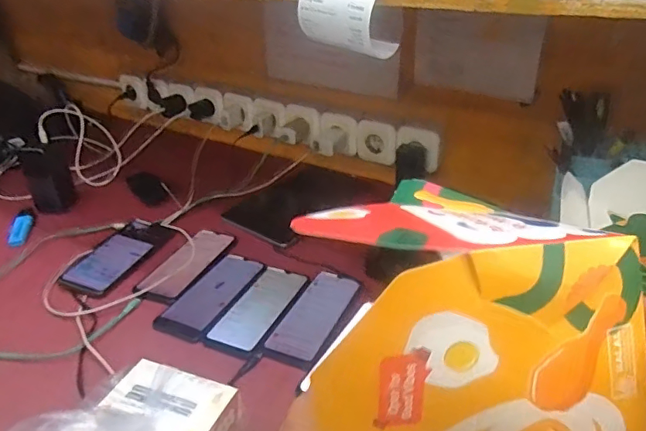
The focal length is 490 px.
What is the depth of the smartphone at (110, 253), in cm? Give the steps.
Edge pixels: (72, 292), (157, 223)
Physical size parallel to the image plane ≈ 17.3 cm
Size in pixels = sqrt((157 - 72)^2 + (292 - 223)^2) = 109 px
Depth = focal length * physical size / size in pixels = 490 * 17.3 / 109 = 77.8 cm
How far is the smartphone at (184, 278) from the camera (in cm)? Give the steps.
Edge pixels: (148, 298), (224, 234)
Physical size parallel to the image plane ≈ 15.6 cm
Size in pixels = sqrt((224 - 148)^2 + (298 - 234)^2) = 99 px
Depth = focal length * physical size / size in pixels = 490 * 15.6 / 99 = 77.2 cm
